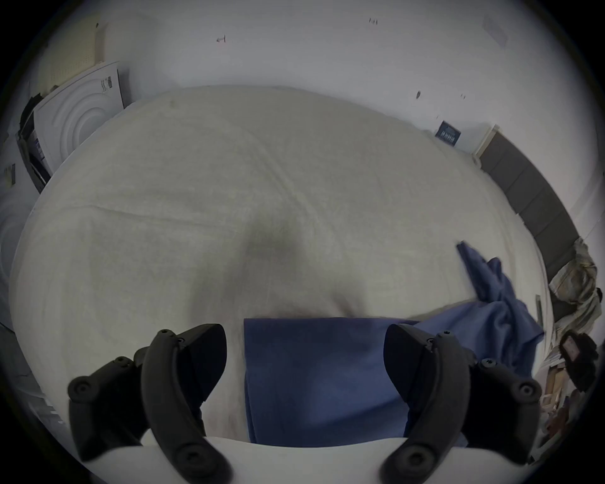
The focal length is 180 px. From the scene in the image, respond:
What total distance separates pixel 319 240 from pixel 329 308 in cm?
6.6

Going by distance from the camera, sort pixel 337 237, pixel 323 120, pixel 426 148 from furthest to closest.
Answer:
pixel 426 148
pixel 323 120
pixel 337 237

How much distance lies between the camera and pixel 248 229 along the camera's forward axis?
0.167m

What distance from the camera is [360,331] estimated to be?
13.3 cm

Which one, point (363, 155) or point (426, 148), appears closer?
point (363, 155)

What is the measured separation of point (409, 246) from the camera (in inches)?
7.72

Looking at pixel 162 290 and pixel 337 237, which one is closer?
pixel 162 290

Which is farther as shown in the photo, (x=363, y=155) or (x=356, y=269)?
(x=363, y=155)

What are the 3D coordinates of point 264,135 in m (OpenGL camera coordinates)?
(-0.066, 0.184, -0.269)

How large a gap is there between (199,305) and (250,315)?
43 millimetres

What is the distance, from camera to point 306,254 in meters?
0.164

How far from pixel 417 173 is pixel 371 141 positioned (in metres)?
0.124

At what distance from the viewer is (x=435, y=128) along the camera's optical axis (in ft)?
2.307

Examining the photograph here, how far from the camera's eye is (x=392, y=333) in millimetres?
92

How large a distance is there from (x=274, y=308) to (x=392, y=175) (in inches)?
11.19

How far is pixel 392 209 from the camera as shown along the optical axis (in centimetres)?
22.5

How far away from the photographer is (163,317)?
0.111m

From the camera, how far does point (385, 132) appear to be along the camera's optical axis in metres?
0.427

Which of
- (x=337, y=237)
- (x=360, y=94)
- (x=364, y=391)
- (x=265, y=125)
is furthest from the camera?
(x=360, y=94)

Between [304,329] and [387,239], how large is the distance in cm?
13.7

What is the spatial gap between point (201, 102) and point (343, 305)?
60.1 cm

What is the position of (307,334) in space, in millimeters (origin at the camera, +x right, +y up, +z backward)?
(4, -71, -127)

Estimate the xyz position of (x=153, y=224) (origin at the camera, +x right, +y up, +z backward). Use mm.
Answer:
(-160, 19, -150)
